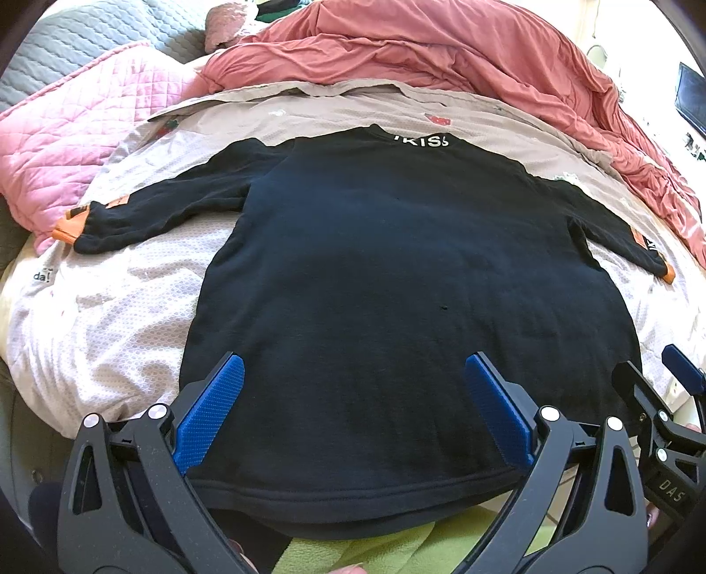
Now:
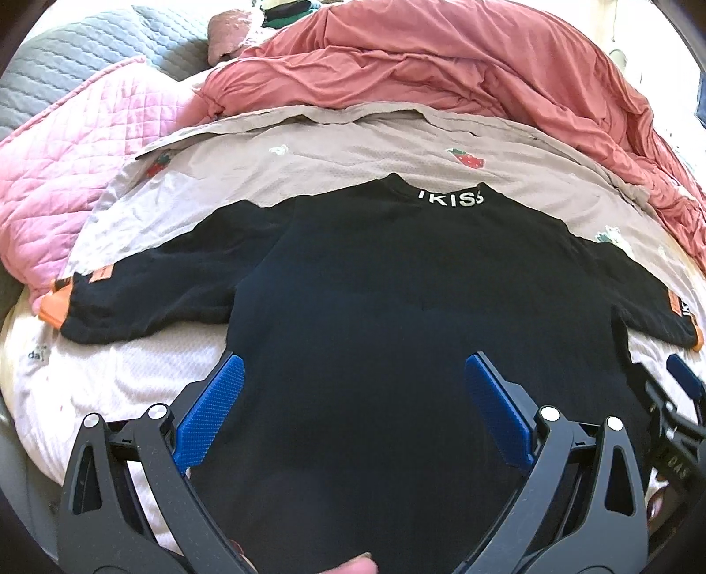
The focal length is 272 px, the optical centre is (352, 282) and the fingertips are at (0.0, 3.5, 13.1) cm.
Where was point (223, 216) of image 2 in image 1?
[235, 148]
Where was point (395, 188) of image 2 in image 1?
[375, 133]
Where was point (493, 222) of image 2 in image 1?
[457, 158]
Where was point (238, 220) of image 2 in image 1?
[247, 149]
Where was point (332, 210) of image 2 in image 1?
[325, 145]
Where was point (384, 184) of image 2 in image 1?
[366, 130]
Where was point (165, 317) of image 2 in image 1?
[184, 211]
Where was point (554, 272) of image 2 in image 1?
[511, 191]
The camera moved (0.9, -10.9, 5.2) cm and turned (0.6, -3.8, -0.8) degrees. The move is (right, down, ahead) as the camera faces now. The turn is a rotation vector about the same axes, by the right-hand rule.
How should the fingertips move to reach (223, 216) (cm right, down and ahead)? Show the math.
In image 1: (235, 148)
Lens distortion: too large to triangulate
Estimated depth ≈ 27.4 cm
Right of the camera ≈ -14.4 cm
Down from the camera ≈ -7.4 cm
Offset = (right, down, depth) - fingertips = (-14.4, -7.4, 27.4) - (0.0, 3.5, 13.1) = (-14.4, -10.9, 14.3) cm
Between the fingers? no
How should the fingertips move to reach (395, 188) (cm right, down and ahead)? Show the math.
In image 1: (375, 133)
Lens distortion: too large to triangulate
Estimated depth ≈ 32.0 cm
Right of the camera ≈ 5.3 cm
Down from the camera ≈ -11.6 cm
Offset = (right, down, depth) - fingertips = (5.3, -11.6, 32.0) - (0.0, 3.5, 13.1) = (5.3, -15.1, 18.9) cm
Between the fingers? no
